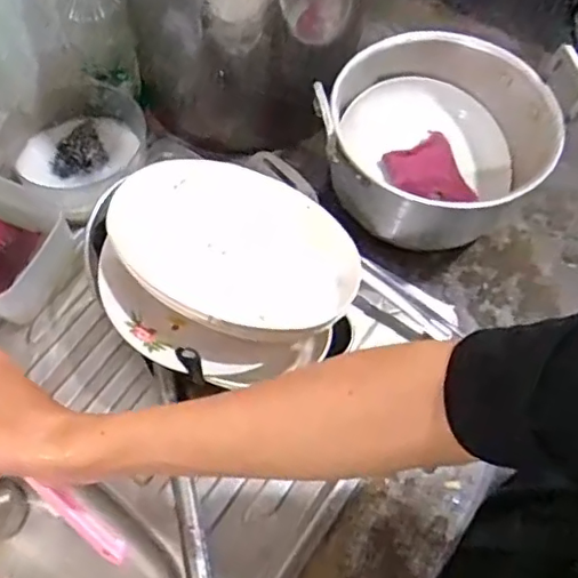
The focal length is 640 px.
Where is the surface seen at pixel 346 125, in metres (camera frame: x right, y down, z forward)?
(0.059, -0.176, 0.686)

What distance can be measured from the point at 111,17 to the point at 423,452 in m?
0.501

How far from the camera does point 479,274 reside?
2.322 feet

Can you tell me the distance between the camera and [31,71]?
65.5cm

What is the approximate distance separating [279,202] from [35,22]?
0.323m

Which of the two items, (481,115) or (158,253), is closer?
(158,253)

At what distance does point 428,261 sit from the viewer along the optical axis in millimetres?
708

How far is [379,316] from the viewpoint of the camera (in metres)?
0.676

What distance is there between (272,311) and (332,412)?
0.227m

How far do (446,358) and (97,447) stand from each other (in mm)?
213

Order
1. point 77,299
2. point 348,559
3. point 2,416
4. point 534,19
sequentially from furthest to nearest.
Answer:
point 534,19
point 77,299
point 348,559
point 2,416

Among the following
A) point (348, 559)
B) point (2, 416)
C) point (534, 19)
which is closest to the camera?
point (2, 416)

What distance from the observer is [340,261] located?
59.2cm

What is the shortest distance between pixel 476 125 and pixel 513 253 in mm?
144

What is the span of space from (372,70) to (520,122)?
0.166 m

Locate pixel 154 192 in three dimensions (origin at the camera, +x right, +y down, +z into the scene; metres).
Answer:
(-0.132, -0.095, 0.609)

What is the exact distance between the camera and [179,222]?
608 mm

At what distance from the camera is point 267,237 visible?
600 mm

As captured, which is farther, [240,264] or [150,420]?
[240,264]

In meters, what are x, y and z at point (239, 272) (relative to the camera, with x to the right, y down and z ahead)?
(-0.048, -0.017, 0.603)

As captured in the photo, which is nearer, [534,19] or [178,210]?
[178,210]

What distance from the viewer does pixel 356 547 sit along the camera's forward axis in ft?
1.953

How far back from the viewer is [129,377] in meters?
0.624
